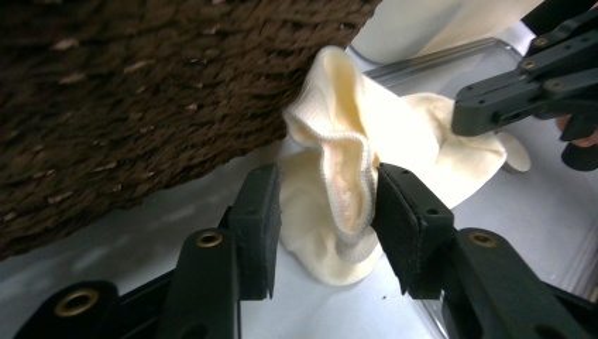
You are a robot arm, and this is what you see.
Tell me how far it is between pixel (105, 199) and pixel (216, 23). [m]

roughly 0.074 meters

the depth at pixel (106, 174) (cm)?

That's 9.4 centimeters.

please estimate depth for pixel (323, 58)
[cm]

8.8 centimeters or so.

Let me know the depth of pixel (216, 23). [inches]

It's roughly 2.5 inches from the lens.

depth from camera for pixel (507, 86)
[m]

It's roughly 0.159 meters from the lens.

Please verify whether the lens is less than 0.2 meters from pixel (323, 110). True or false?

true

